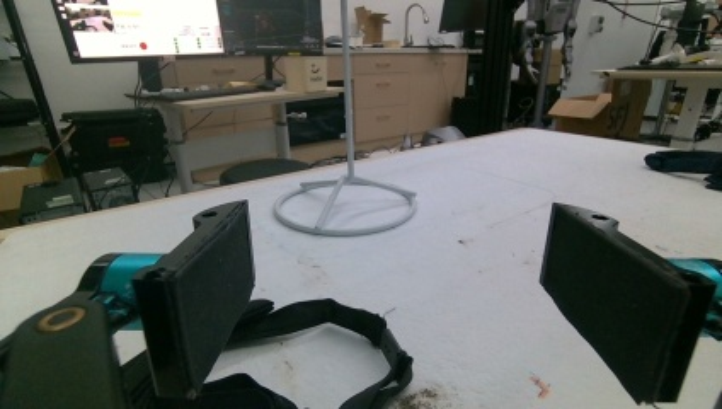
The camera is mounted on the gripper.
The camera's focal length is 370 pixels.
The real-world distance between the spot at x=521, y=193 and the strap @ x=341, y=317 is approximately 0.27 m.
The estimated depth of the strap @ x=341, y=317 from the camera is 0.19 m.
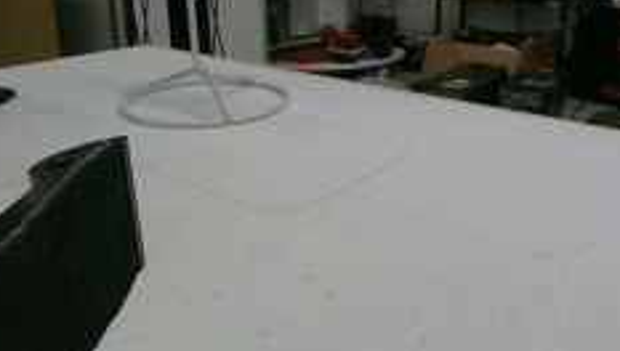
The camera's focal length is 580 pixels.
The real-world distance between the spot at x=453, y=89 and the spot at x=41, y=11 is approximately 1.16 m.
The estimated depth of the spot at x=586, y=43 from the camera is 2.58 m.
